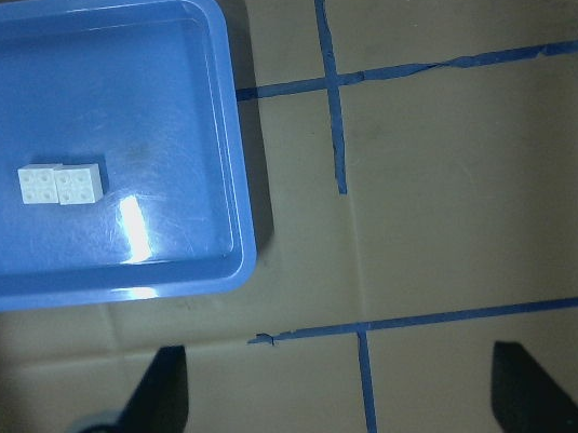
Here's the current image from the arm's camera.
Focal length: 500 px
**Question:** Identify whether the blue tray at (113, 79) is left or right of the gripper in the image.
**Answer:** left

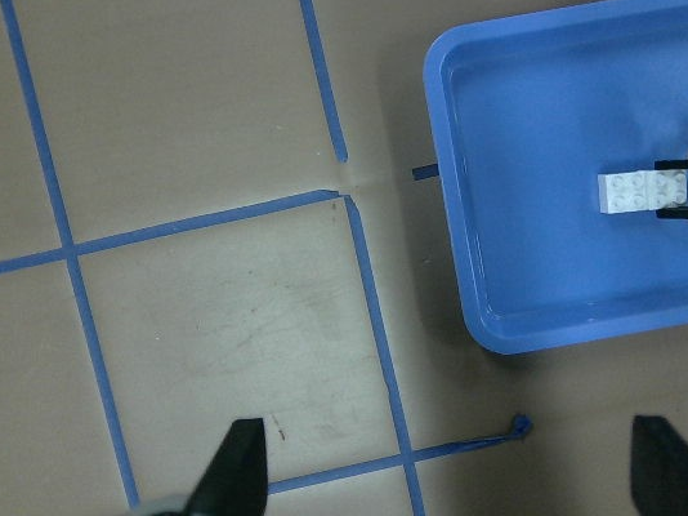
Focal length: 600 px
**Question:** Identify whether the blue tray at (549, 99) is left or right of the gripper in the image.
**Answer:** right

